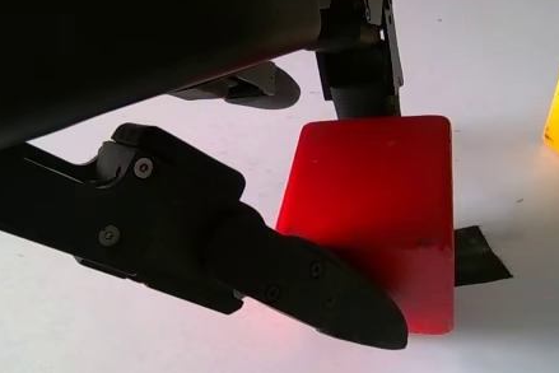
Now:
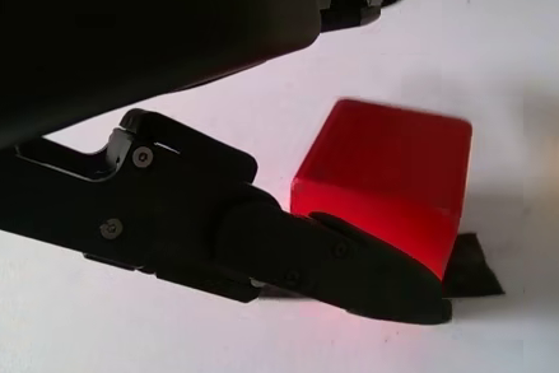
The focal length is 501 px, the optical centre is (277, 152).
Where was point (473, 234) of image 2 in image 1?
[475, 227]
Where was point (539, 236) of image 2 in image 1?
[534, 224]
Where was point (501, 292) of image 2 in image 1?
[508, 275]
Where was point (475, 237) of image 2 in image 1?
[478, 229]
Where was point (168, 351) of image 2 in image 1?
[219, 358]
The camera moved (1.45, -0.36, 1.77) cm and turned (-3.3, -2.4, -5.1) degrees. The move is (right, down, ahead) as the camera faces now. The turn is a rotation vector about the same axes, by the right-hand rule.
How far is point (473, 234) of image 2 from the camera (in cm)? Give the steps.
Match in image 1: (475, 227)
Lens distortion: small
Corrected for the turn = (475, 227) rotated by (3.3, 2.4, 5.1) degrees = (492, 217)
Parallax in x = 492 − 473 = 19 px
Pixels from centre = 492 − 277 = 215 px
Depth = (focal length × move right − pixels from centre × move ahead) / parallax = (501 × 1.45 − 215 × 1.77) / 19 = (726.45 − 380.55) / 19 = 345.9 / 19 = 18.2 cm
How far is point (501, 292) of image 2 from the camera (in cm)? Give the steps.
Match in image 1: (508, 275)
Lens distortion: small
Corrected for the turn = (508, 275) rotated by (3.3, 2.4, 5.1) degrees = (520, 268)
Parallax in y = 268 − 292 = -24 px
Pixels from centre = 268 − 152 = 116 px
Depth = (focal length × move down − pixels from centre × move ahead) / parallax = (501 × (-0.36) − 116 × 1.77) / (-24) = (-180.36 − 205.32) / (-24) = -385.68 / (-24) = 16.1 cm
